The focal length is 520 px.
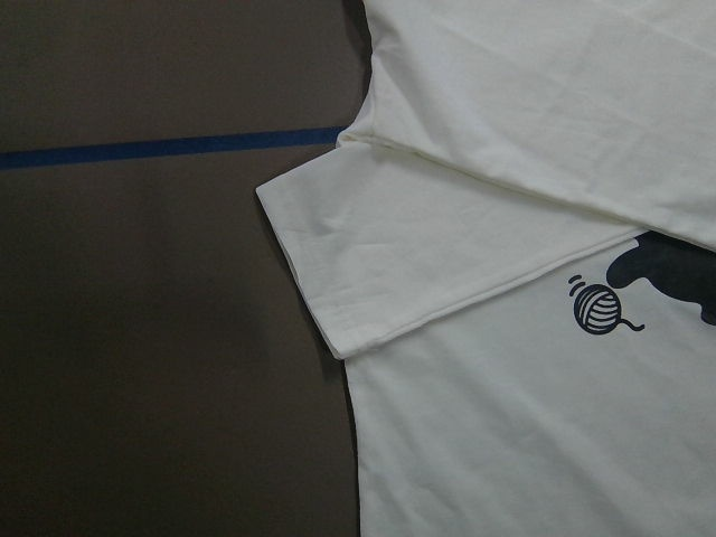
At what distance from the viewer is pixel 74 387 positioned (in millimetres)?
288

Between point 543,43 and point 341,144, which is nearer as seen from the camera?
point 341,144

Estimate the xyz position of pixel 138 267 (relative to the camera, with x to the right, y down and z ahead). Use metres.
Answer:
(-0.127, -0.002, 0.300)

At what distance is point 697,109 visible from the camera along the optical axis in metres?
0.345

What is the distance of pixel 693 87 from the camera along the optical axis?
347mm

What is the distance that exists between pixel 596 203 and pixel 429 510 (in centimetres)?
21.2

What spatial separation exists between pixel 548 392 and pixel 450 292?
8.3cm

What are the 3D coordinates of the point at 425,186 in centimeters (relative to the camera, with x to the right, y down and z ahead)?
(4.1, -5.3, 32.0)

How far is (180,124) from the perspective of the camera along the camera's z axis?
0.312 meters

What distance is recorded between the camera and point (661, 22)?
1.157ft

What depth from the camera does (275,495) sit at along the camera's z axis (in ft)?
0.952

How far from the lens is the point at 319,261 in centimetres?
30.8

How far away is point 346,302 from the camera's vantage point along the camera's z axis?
0.307m

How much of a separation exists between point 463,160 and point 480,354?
0.119 meters

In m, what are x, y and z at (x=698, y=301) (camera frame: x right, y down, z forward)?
(0.215, 0.019, 0.328)

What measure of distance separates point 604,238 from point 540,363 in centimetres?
8.8

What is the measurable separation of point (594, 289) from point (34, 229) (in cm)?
33.4

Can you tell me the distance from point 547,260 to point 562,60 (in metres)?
0.134

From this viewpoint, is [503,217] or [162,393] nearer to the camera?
[162,393]

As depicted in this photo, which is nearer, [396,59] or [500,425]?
[500,425]

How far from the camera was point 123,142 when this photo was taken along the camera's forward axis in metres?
0.307
